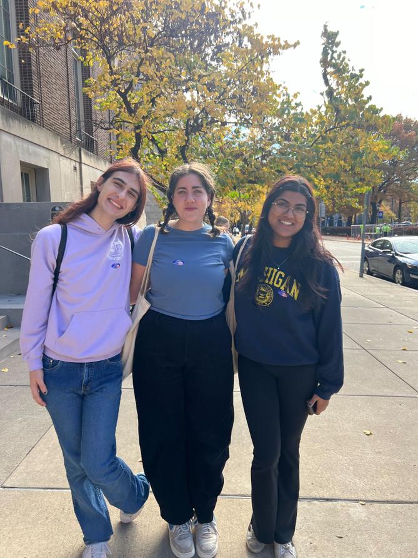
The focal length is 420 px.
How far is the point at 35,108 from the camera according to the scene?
34.1ft

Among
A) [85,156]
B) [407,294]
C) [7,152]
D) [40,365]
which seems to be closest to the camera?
[40,365]

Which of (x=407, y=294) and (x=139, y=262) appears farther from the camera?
(x=407, y=294)

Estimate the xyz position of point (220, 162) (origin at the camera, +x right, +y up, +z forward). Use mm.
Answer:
(212, 2085, 7430)

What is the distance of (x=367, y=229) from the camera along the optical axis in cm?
4572

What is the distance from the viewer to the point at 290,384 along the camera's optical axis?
2.08 meters

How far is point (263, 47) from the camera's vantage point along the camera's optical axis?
6.80m

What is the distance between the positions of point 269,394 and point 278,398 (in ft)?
0.20

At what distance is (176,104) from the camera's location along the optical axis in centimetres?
630

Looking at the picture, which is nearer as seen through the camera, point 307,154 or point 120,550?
point 120,550

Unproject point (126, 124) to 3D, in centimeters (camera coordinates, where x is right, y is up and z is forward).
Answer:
(-166, 312, 838)

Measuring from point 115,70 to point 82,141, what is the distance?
6.97 m

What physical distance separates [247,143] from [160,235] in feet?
20.0

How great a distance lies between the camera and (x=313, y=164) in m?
7.45

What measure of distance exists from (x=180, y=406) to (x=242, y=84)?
20.8ft

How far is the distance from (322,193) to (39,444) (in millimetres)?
7373

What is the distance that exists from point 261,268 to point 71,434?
1.24 m

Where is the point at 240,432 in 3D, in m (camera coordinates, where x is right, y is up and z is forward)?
(0.26, -1.28, 3.48)

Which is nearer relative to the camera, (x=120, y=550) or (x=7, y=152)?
(x=120, y=550)

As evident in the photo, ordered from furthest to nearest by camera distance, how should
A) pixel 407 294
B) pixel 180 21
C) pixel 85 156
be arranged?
pixel 85 156
pixel 407 294
pixel 180 21

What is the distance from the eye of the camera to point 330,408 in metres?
3.92

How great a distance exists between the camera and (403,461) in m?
3.04

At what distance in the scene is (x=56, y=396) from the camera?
1962 millimetres
